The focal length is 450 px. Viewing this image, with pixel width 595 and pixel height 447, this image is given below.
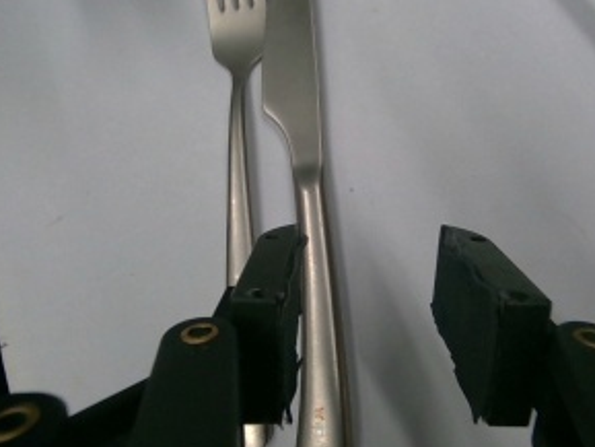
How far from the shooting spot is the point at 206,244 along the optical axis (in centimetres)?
15.4

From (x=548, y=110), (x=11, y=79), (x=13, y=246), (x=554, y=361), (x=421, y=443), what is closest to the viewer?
(x=554, y=361)

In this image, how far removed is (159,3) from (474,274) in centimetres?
17.5

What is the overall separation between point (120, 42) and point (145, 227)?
8.2 cm

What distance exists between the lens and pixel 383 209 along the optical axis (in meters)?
0.146

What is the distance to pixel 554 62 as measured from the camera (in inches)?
5.87

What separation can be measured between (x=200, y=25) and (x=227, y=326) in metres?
0.150

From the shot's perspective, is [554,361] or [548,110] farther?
[548,110]

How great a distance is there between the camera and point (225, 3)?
182 millimetres

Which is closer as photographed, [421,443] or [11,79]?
[421,443]

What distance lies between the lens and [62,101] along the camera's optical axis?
0.603 feet

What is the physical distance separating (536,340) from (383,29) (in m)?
0.134

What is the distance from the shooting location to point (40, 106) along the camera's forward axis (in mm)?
185

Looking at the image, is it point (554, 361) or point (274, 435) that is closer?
point (554, 361)

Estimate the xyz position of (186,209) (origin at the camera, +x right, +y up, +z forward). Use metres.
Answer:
(-0.039, 0.005, 0.160)

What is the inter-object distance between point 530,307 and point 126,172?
14.5 cm

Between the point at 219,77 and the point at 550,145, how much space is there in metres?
0.121

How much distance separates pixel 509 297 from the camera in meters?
0.069

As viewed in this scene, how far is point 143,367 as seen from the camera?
0.478ft

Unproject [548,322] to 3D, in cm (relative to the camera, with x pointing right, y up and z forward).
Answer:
(3.9, -1.5, 6.7)

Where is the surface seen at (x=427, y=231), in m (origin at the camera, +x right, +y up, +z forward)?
(0.042, -0.003, 0.141)

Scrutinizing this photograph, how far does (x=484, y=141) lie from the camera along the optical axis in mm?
146

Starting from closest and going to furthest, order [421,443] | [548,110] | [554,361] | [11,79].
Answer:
[554,361]
[421,443]
[548,110]
[11,79]
